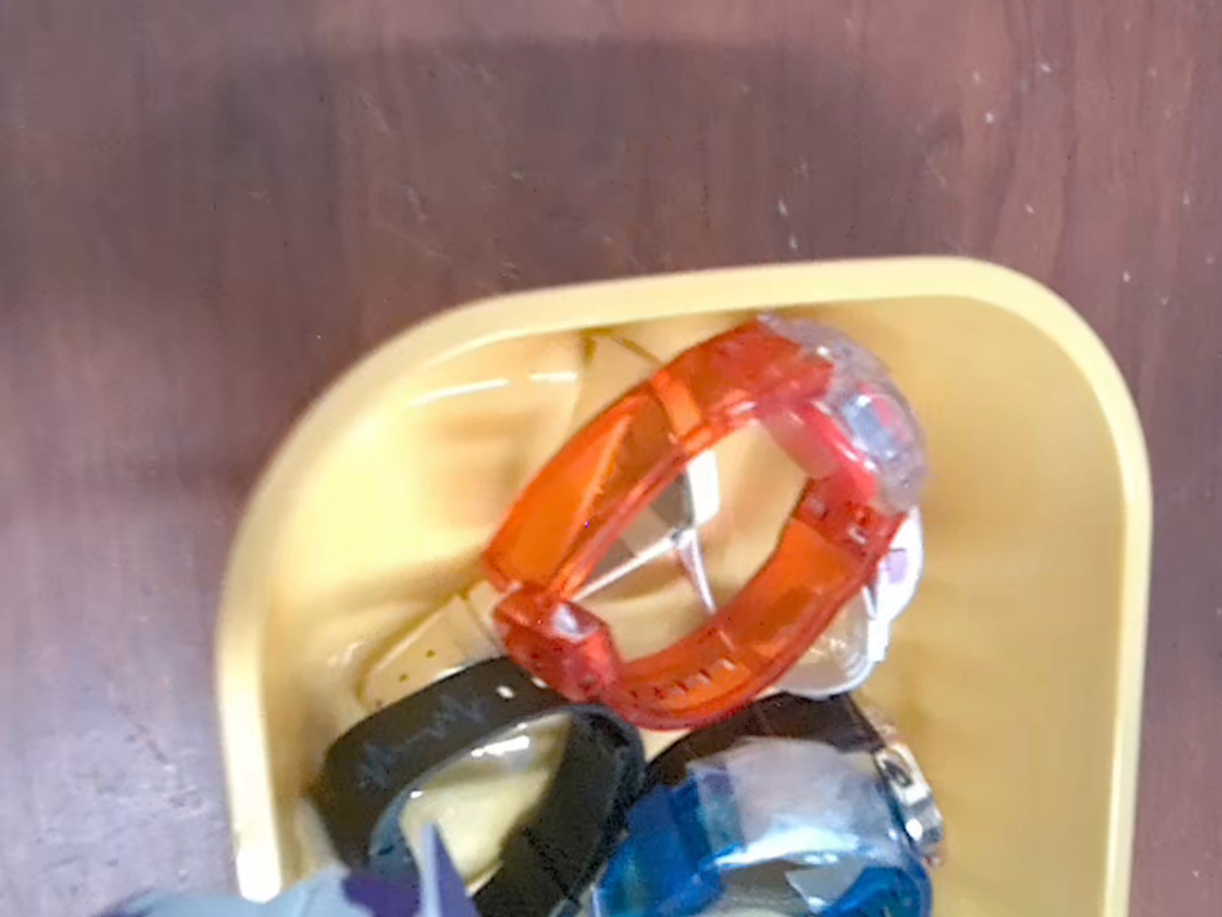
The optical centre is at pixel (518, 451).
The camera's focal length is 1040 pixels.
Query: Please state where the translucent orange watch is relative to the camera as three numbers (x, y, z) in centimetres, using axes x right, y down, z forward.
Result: (5.0, -1.8, 18.2)
